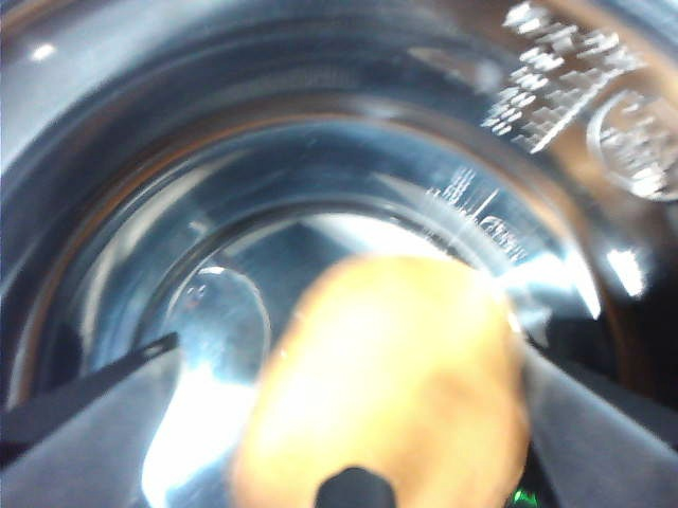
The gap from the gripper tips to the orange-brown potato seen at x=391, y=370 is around 46 millimeters.
